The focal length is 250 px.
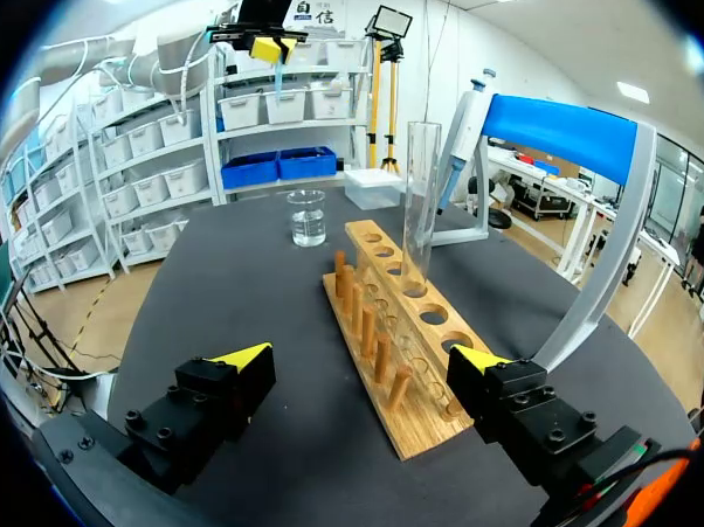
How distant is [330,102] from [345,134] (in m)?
0.693

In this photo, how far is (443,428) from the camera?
0.504ft

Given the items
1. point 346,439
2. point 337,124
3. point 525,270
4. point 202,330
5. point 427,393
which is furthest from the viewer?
point 337,124

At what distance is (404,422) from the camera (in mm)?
162

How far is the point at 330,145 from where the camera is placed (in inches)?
84.24

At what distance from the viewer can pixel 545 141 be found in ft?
0.585

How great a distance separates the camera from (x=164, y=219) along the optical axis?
5.520ft

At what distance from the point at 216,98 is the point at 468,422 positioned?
2.028 meters

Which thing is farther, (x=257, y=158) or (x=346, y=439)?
(x=257, y=158)

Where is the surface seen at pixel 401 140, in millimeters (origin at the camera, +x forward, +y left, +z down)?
(2280, -500, -1262)

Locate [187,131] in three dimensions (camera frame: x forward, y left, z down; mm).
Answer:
(1304, 1204, -946)

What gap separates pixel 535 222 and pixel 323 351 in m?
3.230

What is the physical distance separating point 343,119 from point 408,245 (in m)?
1.717

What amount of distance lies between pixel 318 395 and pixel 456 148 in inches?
13.02

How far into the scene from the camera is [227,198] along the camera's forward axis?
1712mm

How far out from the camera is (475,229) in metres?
0.441

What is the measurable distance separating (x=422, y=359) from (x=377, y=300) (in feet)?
0.304

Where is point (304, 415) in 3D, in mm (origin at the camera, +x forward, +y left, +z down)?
(181, 42, 131)

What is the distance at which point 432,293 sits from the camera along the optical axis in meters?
0.184

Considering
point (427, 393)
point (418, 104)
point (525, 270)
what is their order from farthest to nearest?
point (418, 104), point (525, 270), point (427, 393)

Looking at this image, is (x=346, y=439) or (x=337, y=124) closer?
(x=346, y=439)

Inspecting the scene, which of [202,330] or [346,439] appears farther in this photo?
[202,330]

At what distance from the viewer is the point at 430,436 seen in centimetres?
14.9
